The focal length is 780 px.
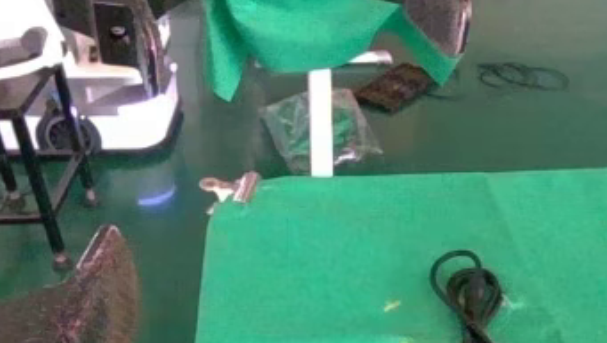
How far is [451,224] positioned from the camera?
34.88 inches

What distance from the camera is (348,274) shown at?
815 mm

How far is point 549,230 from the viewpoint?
871 millimetres

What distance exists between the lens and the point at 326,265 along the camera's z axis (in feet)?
2.729

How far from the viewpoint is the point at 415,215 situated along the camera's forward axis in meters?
0.902

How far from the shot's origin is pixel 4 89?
1.752m

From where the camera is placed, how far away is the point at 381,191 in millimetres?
948

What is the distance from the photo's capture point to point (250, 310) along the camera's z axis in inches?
30.49
